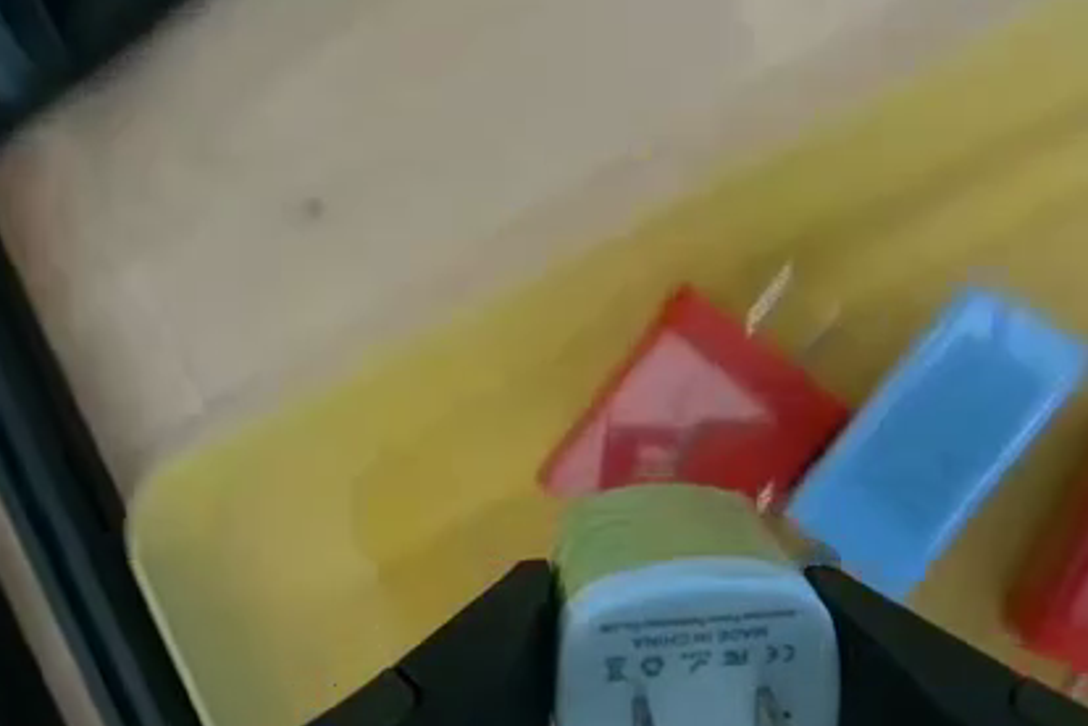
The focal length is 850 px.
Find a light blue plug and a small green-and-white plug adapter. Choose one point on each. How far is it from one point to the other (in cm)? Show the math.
Light blue plug: pixel (965, 403), depth ≈ 15.2 cm
Small green-and-white plug adapter: pixel (697, 693), depth ≈ 8.8 cm
Gap in the image plane ≈ 6.5 cm
Depth gap = 15.2 - 8.8 = 6.4 cm
Distance = √(gap in the image plane² + depth gap²) = √(6.5² + 6.4²) = 9.1 cm
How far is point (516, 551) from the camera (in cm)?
22.4
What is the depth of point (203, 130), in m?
0.235
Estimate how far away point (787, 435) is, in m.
0.178
